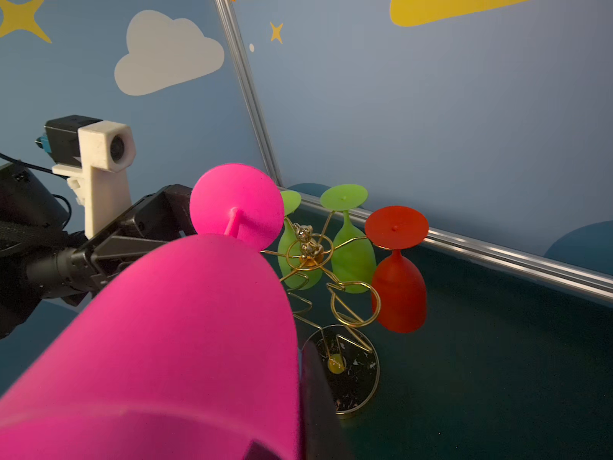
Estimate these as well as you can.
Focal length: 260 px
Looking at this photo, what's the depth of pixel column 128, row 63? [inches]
roughly 22.8 inches

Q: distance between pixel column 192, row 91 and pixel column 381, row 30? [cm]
roughly 51.9 centimeters

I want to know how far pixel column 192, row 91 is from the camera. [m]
roughly 0.700 meters

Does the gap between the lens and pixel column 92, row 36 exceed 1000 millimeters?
no

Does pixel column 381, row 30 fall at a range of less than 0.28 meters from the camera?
no

